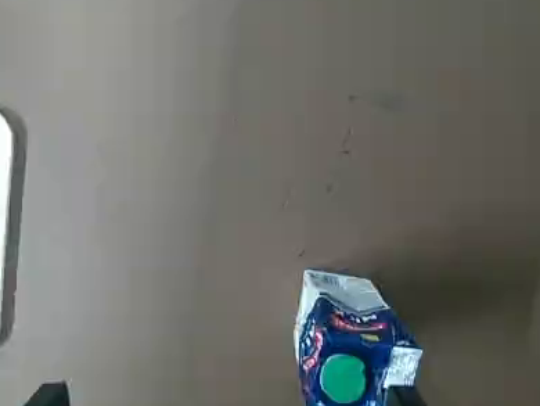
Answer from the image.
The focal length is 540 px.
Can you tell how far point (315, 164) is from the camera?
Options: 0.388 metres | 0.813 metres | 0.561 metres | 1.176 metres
0.561 metres
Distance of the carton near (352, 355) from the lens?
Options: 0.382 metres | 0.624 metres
0.382 metres
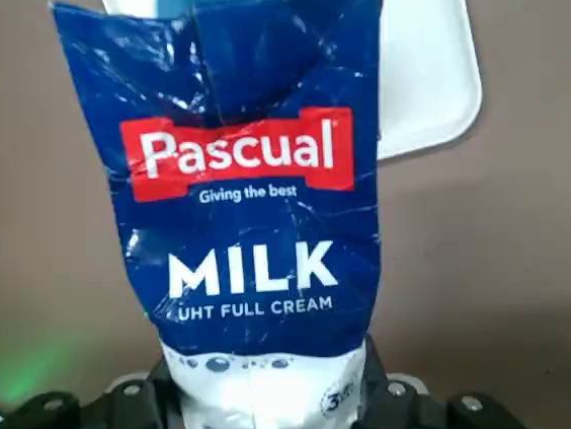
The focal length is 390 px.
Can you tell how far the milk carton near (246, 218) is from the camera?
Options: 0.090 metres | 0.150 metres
0.090 metres
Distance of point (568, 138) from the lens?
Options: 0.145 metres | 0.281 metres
0.281 metres
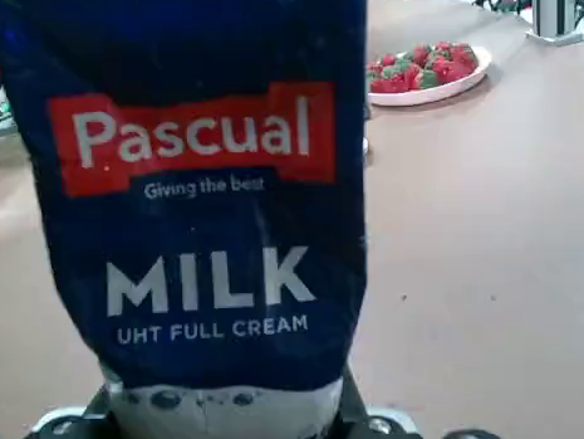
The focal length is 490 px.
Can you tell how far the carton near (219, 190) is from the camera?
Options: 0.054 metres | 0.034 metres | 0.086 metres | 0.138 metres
0.086 metres
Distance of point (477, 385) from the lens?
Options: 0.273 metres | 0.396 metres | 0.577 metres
0.273 metres
